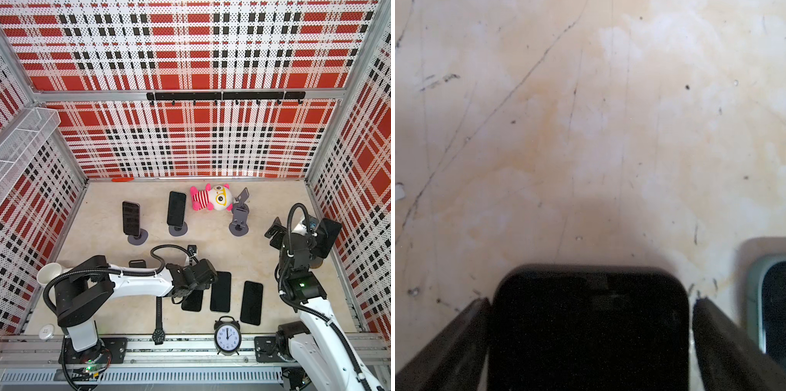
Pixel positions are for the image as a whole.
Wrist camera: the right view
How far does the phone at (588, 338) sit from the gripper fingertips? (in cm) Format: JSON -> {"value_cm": 0.7}
